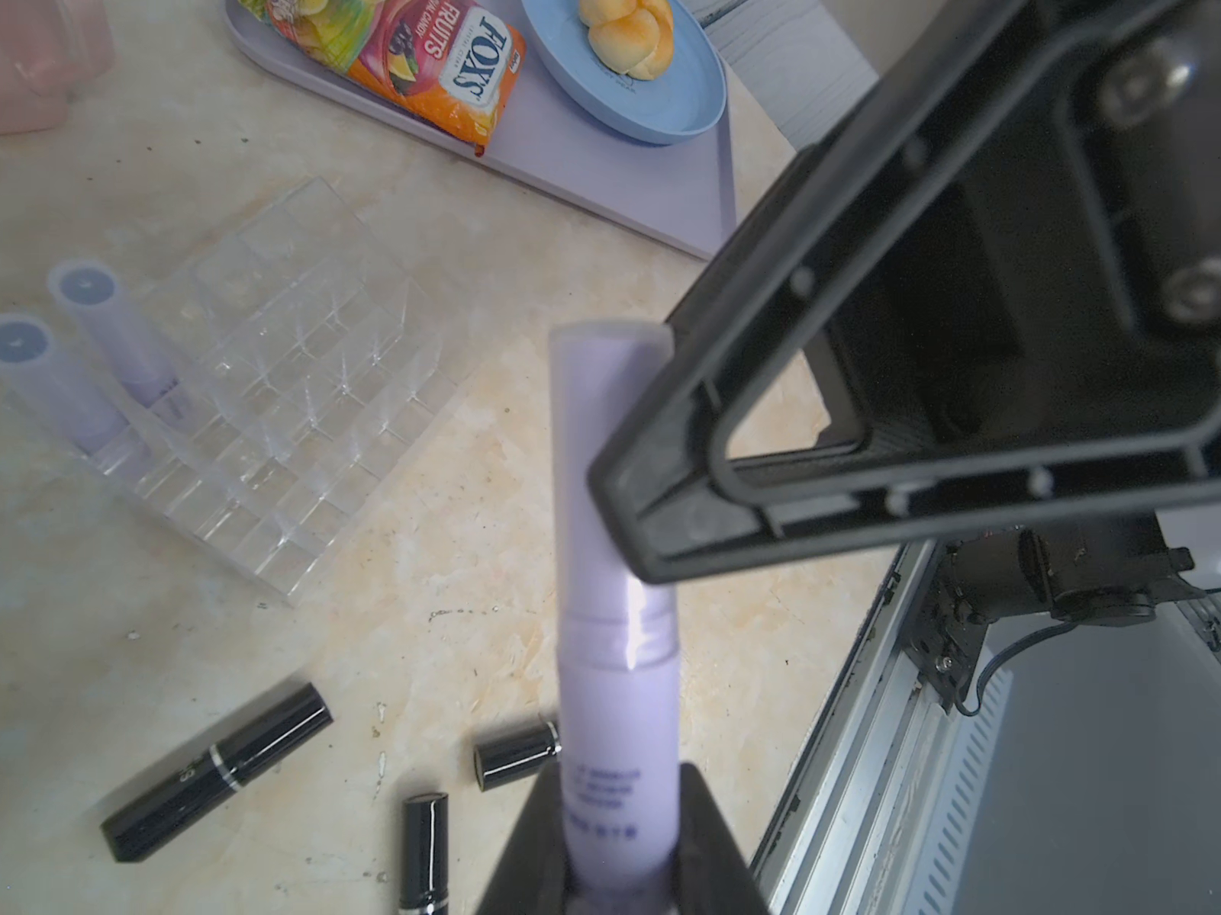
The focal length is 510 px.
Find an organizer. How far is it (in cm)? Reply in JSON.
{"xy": [323, 360], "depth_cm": 27.4}
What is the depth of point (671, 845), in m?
0.068
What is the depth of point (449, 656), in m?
0.258
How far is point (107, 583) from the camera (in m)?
0.211
